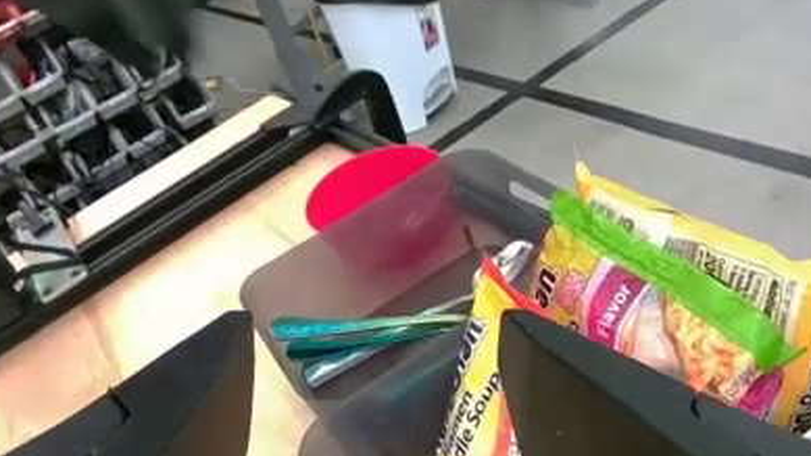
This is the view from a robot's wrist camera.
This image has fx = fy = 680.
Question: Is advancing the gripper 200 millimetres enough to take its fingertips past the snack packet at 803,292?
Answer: Yes.

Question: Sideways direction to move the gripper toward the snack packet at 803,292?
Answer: Right.

